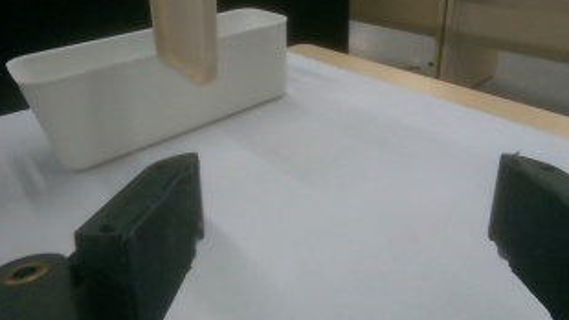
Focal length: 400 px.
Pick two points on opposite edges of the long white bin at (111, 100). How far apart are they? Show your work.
Physical span ≈ 25.4 cm
Edges: (37, 115), (284, 62)
Apparent span = √((284 − 37)² + (115 − 62)²) = 253 px
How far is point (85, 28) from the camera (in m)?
0.85
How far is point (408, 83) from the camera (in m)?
0.57
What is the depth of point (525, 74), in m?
2.26
